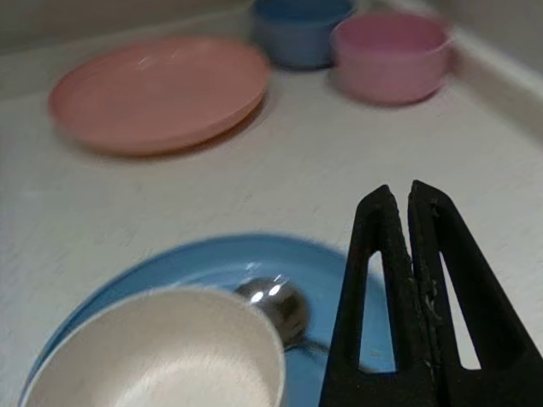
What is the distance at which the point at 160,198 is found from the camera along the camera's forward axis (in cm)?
47.9

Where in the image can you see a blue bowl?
(298, 26)

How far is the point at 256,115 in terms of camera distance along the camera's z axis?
57.0 centimetres

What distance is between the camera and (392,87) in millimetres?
544

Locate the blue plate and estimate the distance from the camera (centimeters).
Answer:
[209,261], 37.9 centimeters

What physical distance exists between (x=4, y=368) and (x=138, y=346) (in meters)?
0.103

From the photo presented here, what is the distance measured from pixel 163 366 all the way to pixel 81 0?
47.6cm

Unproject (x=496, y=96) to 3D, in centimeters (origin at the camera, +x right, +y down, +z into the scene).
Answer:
(22.2, -10.8, 52.7)

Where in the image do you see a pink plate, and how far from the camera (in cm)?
(161, 93), 59.7 cm

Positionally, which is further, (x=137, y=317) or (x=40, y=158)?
(x=40, y=158)

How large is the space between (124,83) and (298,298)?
363 millimetres

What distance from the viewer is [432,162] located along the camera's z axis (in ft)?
1.599

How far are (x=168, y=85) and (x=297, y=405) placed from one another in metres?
0.403

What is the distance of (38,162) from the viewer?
0.535 metres

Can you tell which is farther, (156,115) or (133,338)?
(156,115)

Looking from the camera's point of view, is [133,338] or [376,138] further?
[376,138]

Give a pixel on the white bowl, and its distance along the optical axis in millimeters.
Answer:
(153, 404), 305 millimeters

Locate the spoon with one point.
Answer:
[277,306]

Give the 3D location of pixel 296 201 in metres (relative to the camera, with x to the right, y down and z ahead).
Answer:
(0.021, -0.001, 0.459)

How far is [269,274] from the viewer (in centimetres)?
37.2

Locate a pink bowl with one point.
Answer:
(392, 55)

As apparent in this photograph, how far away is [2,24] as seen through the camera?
630mm

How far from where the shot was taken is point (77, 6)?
2.135 ft
